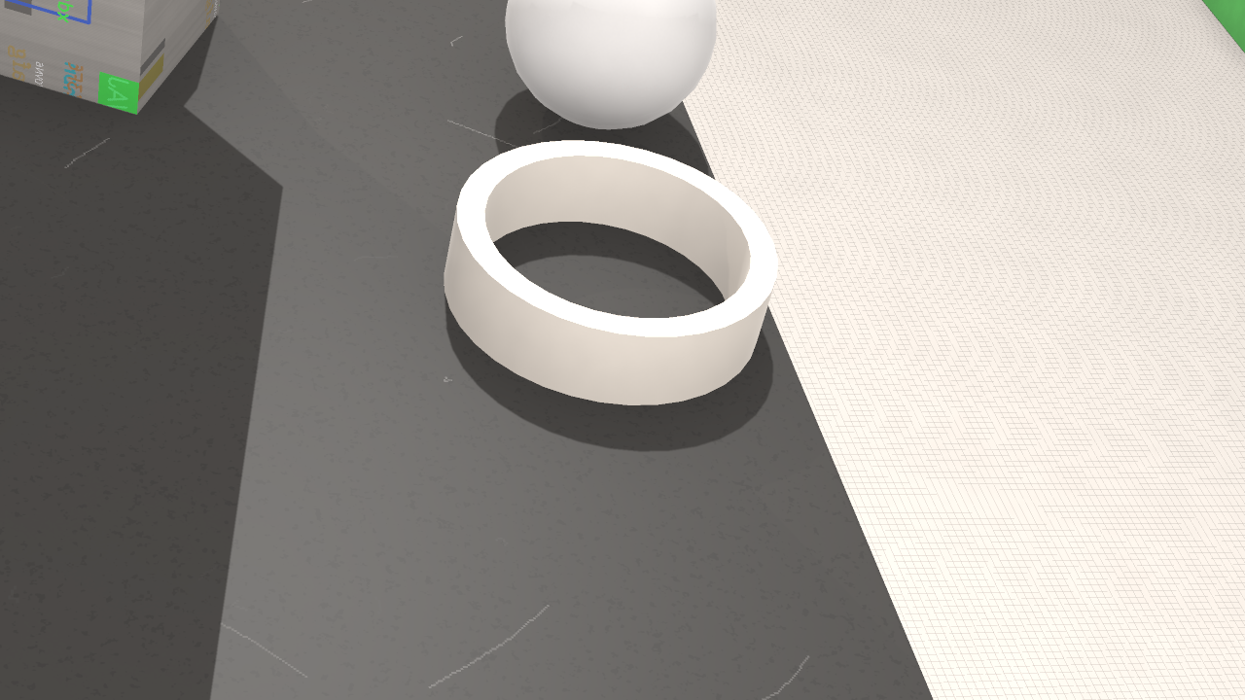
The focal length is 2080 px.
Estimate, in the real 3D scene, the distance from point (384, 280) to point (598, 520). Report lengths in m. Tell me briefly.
Measured in 3D, the distance from point (384, 280) to point (598, 520) is 0.105 m.
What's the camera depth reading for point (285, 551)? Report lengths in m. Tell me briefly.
Seen from the camera, point (285, 551) lies at a depth of 0.494 m.
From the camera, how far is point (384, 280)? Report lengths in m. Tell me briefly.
Seen from the camera, point (384, 280) lies at a depth of 0.583 m.
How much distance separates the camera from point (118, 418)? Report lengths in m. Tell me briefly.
Point (118, 418) lies at roughly 0.518 m from the camera.
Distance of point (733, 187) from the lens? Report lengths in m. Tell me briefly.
Looking through the camera, point (733, 187) is about 2.349 m away.
